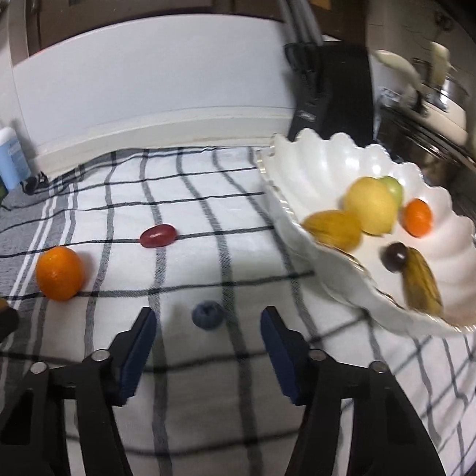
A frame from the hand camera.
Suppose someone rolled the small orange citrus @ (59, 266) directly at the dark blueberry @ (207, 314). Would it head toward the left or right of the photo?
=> Right.
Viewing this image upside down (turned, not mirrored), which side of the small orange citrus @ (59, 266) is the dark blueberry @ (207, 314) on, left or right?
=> Left.
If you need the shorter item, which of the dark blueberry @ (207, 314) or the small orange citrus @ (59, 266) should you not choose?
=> The small orange citrus.
